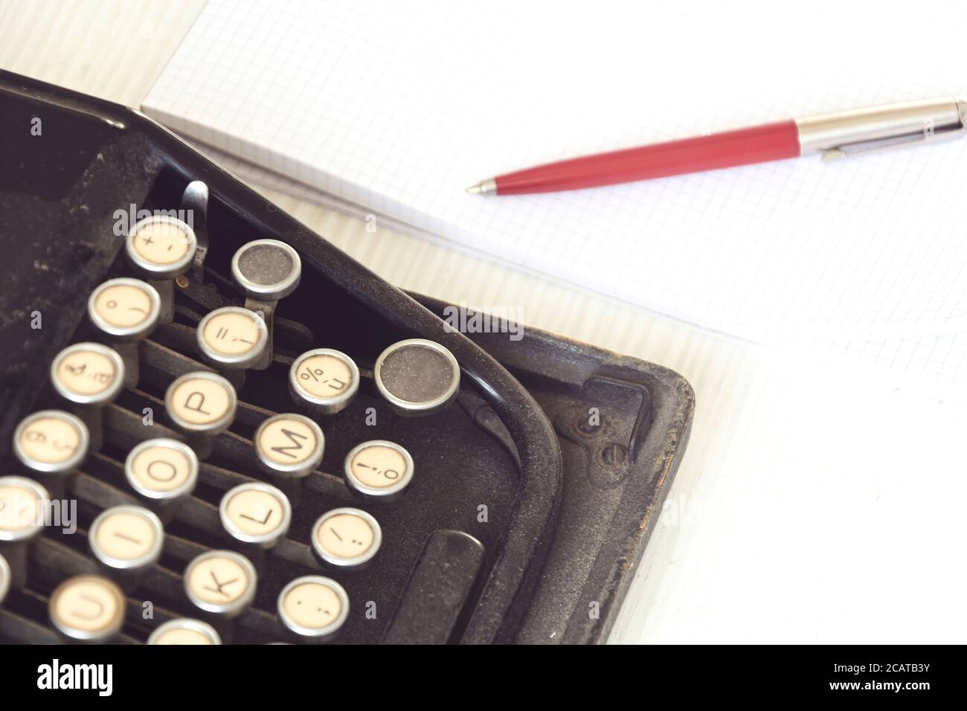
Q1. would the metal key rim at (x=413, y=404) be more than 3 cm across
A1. no

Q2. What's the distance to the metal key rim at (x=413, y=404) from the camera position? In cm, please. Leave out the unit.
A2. 38.7

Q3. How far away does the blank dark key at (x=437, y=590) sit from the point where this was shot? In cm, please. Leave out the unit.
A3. 37.4

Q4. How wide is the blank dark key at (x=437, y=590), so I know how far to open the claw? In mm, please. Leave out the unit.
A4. 13

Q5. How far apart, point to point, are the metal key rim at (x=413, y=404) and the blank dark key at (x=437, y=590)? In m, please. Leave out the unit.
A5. 0.042

